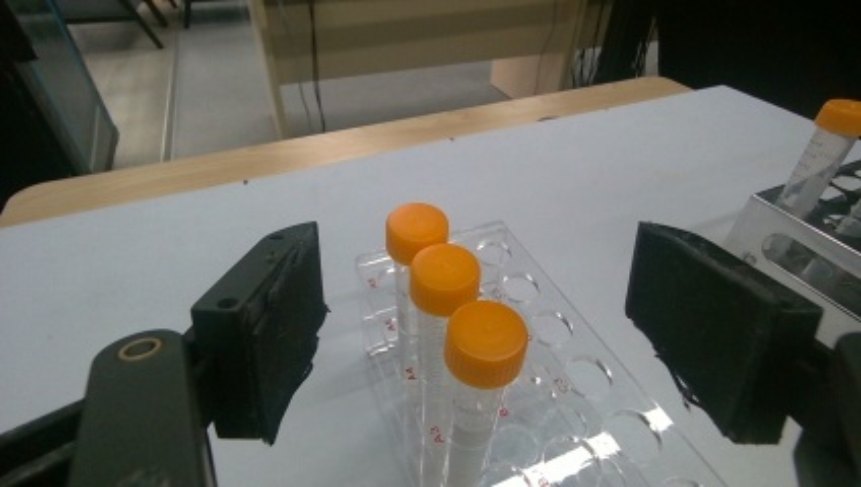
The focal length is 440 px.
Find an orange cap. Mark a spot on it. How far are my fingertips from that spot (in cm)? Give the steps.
Where the fingertips would meet: at (469, 251), depth ≈ 11.2 cm
Orange cap: at (486, 335), depth ≈ 11.0 cm
Forward = object depth - fingertip depth = 11.0 - 11.2 = -0.2 cm
Right of the fingertips ≈ 0.4 cm
Down from the fingertips ≈ 2.1 cm
Straight-line distance = √(forward² + right² + down²) = √((-0.2)² + 0.4² + 2.1²) = 2.1 cm
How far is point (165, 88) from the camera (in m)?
2.32
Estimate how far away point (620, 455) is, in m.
0.14
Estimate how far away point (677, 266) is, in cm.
8.6
